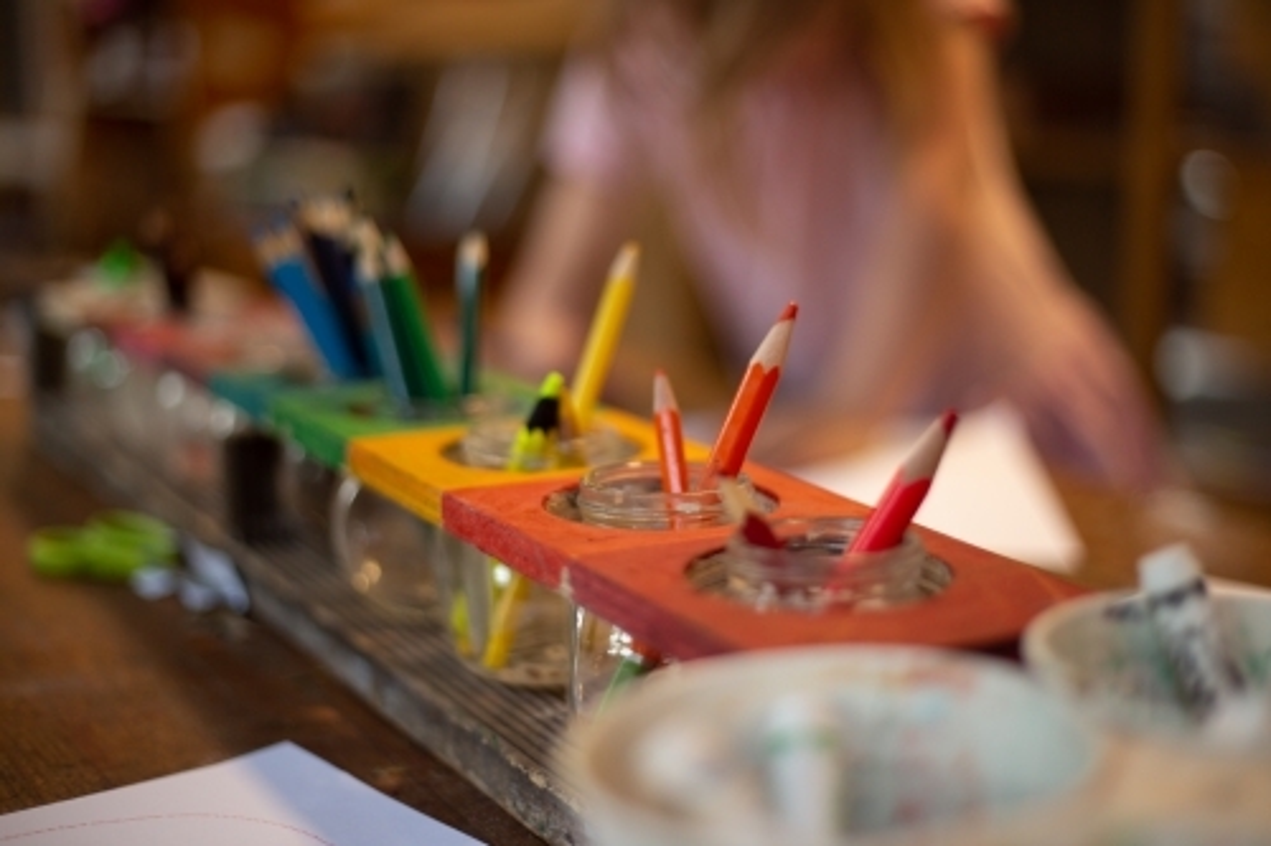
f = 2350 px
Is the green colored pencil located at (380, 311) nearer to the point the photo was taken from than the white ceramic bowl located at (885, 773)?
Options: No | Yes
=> No
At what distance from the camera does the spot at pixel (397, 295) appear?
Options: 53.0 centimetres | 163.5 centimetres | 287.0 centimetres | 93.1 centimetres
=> 93.1 centimetres
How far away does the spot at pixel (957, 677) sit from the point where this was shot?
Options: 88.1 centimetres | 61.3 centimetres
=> 61.3 centimetres
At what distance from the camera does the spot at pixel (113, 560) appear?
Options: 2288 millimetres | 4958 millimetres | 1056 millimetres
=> 1056 millimetres
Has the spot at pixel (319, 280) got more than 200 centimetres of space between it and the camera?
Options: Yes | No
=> No
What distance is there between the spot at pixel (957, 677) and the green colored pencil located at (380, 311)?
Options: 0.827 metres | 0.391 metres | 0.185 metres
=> 0.391 metres
